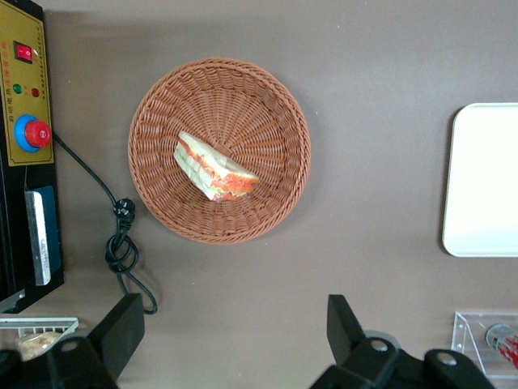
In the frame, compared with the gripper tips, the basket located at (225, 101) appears higher.
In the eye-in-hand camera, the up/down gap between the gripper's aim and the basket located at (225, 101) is 6.0 inches up.
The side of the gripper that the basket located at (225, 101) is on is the left.
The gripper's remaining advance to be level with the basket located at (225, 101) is 15.4 inches.
